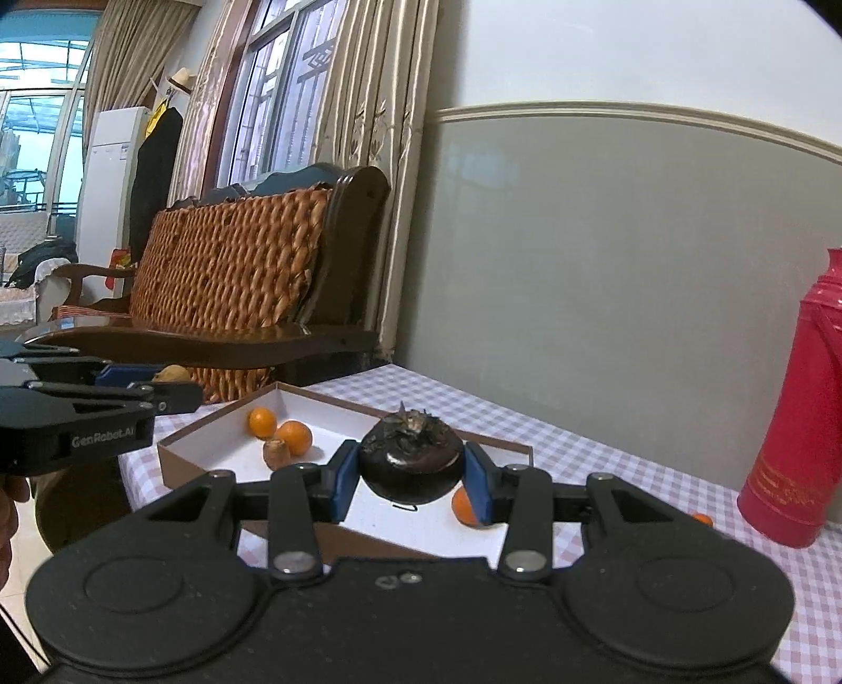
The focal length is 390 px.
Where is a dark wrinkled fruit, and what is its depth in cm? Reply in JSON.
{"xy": [410, 454], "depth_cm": 12.6}
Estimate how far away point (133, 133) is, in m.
1.87
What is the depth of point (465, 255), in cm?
72.0
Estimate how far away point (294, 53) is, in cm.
123.4
